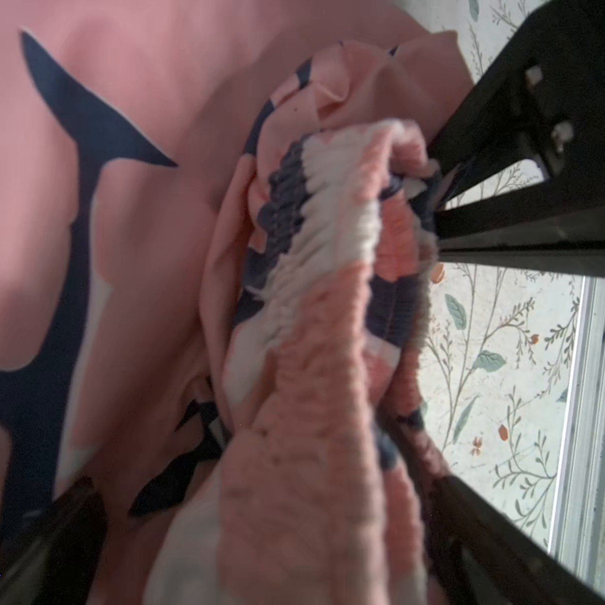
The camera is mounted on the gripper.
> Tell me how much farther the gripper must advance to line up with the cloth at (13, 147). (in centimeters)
3 centimeters
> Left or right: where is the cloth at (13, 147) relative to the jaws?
left
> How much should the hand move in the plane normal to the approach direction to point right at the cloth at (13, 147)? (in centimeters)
6 centimeters left and 8 centimeters up
